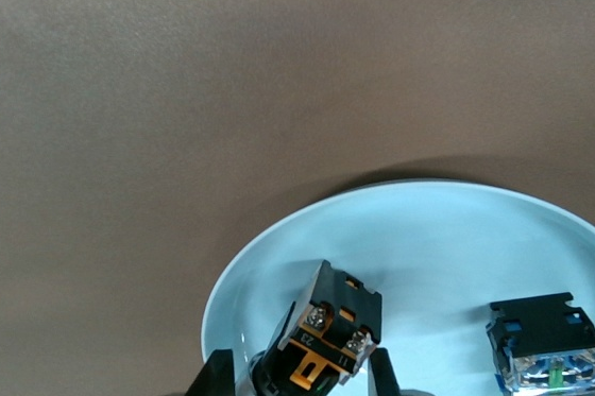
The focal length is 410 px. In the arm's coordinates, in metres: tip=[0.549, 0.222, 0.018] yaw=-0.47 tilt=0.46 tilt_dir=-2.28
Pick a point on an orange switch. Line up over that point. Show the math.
Orange switch: pixel (312, 357)
Going straight down, the gripper lands at: (301, 369)
Gap right in the image ≈ 0.006 m
Gap up in the image ≈ 0.019 m
Image right, in the arm's axes = (cos(yaw), sin(yaw)) = (cos(-0.47), sin(-0.47)) = (0.892, -0.453)
Image up, in the arm's axes = (-sin(yaw), cos(yaw)) = (0.453, 0.892)
Move = gap right × image right + gap up × image up = 0.006 × (0.892, -0.453) + 0.019 × (0.453, 0.892) = (0.014, 0.014) m
Target = tip + move = (0.549, 0.222) + (0.014, 0.014) = (0.563, 0.236) m
Distance to move = √(0.014² + 0.014²) = 0.01980 m
Lined up before moving (within 0.02 m)? 0.01980 < 0.02, so yes
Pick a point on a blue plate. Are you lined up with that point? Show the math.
Blue plate: pixel (430, 241)
Going straight down, the gripper lands at: (301, 369)
Gap right in the image ≈ 0.049 m
Gap up in the image ≈ 0.045 m
Image right, in the arm's axes = (cos(yaw), sin(yaw)) = (cos(-0.47), sin(-0.47)) = (0.892, -0.453)
Image up, in the arm's axes = (-sin(yaw), cos(yaw)) = (0.453, 0.892)
Move = gap right × image right + gap up × image up = 0.049 × (0.892, -0.453) + 0.045 × (0.453, 0.892) = (0.064, 0.018) m
Target = tip + move = (0.549, 0.222) + (0.064, 0.018) = (0.613, 0.240) m
Distance to move = √(0.064² + 0.018²) = 0.066 m
Lined up (within 0.02 m)? 0.066 ≥ 0.02, so no
